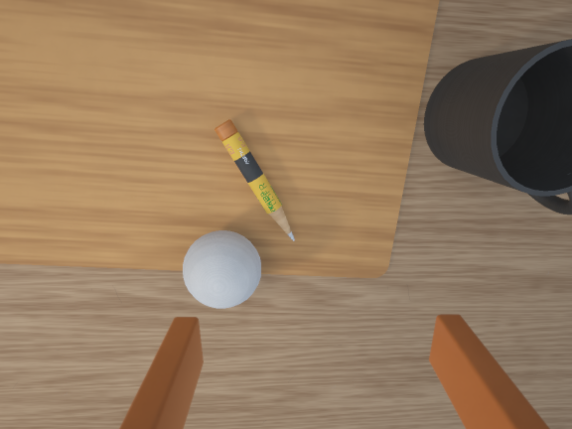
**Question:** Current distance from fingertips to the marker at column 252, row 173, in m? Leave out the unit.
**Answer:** 0.163

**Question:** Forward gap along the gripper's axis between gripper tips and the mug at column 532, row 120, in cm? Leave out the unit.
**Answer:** 17.4

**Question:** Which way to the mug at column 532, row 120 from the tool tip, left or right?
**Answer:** right

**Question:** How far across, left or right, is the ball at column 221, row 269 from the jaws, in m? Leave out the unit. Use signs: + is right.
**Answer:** -0.052

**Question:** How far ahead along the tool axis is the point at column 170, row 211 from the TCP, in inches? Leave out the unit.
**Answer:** 6.6

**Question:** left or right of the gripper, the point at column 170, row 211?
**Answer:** left

